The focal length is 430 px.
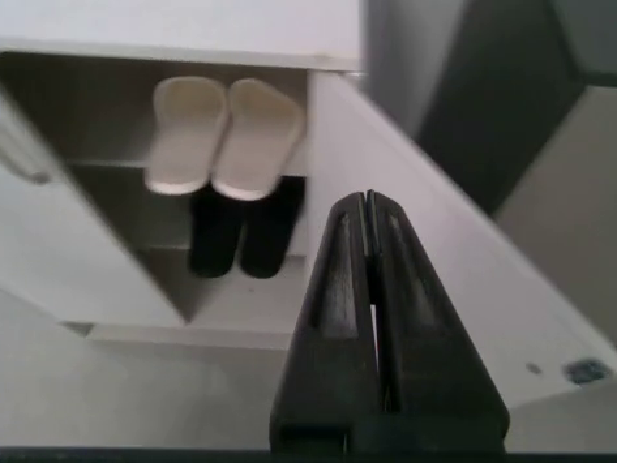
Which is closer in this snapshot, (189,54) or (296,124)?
(189,54)

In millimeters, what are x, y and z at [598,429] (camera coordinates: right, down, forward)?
(689, 473, 964)

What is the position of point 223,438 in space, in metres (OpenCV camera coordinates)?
(-0.191, 0.470, 0.977)

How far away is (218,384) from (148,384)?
16.6 centimetres

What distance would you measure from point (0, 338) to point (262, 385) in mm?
664

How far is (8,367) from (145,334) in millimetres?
324

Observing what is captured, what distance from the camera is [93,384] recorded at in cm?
103.9

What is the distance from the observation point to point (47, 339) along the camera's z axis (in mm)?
1091

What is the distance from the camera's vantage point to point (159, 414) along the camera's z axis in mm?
1005

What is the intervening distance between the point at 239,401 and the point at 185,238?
44.9cm

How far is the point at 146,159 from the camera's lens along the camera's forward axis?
1.869 ft

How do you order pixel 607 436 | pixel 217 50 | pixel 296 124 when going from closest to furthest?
pixel 217 50, pixel 296 124, pixel 607 436

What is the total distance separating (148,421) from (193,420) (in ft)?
0.341

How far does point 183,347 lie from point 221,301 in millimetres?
187

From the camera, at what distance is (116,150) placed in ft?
1.880

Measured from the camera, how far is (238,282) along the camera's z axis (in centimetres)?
99.2

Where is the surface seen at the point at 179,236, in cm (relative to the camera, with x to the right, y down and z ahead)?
(-23.2, 0.9, 78.5)

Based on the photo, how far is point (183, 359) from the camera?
1.053m

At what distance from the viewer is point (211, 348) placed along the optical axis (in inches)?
41.70

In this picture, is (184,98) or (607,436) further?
(607,436)

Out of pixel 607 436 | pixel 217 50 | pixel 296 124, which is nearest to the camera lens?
pixel 217 50

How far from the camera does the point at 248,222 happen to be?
0.757m

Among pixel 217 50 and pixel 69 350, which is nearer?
pixel 217 50
